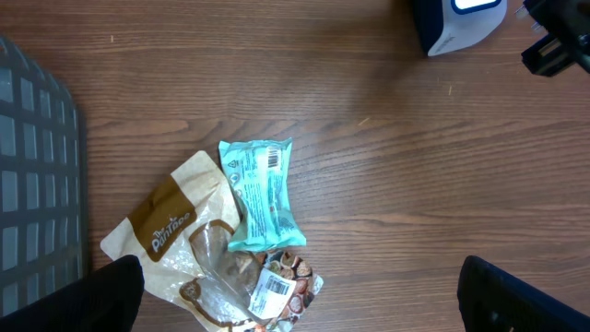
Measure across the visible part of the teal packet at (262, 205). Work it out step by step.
Real size ≈ 12.2 cm
Opposite edges: (256, 140), (267, 249)
Size in the image = √((267 - 256)² + (249 - 140)²) = 110 px
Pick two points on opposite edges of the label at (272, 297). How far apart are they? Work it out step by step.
Real size ≈ 3.4 cm
Opposite edges: (255, 290), (286, 303)
Size in the image = √((286 - 255)² + (303 - 290)²) = 34 px
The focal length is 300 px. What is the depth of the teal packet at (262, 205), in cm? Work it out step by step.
Depth = focal length × real size / size in the image = 300 × 12.2 / 110 = 33.3 cm
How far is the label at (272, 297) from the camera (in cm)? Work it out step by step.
Depth = focal length × real size / size in the image = 300 × 3.4 / 34 = 30.0 cm
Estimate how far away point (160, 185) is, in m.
0.33
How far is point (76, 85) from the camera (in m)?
0.34
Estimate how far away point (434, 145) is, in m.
0.40
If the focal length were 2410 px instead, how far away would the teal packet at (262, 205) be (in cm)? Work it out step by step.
Depth = focal length × real size / size in the image = 2410 × 12.2 / 110 = 267.3 cm
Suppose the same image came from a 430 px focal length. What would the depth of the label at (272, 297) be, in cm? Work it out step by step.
Depth = focal length × real size / size in the image = 430 × 3.4 / 34 = 43.0 cm
